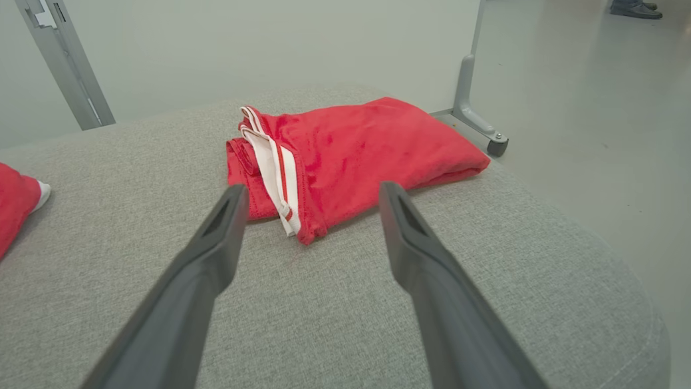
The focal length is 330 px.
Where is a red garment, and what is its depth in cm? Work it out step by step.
Position in the image: (312, 160)
Opposite edges: (228, 178), (489, 162)
Span in the image = √((489 − 228)² + (178 − 162)²) = 261 px
True span ≈ 23.3 cm
Distance from the camera = focal length × true span / span in the image = 330 × 23.3 / 261 = 29.5 cm
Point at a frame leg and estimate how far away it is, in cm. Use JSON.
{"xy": [463, 110], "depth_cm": 104.2}
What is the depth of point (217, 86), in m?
0.791
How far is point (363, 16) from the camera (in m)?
0.807
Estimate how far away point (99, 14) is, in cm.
64.4
